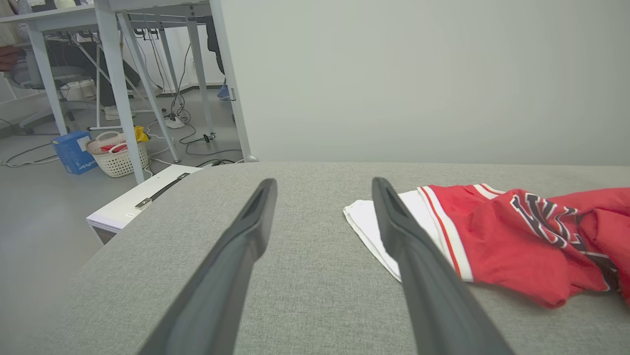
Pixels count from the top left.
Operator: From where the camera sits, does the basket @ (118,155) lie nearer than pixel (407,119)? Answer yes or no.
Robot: no
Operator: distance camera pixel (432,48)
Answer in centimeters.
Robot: 52.9 cm
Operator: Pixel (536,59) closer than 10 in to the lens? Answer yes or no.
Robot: no
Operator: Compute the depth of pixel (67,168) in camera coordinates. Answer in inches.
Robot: 49.3 in
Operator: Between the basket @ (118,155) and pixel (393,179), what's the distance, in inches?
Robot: 52.4 in
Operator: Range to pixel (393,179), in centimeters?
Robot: 39.1 cm
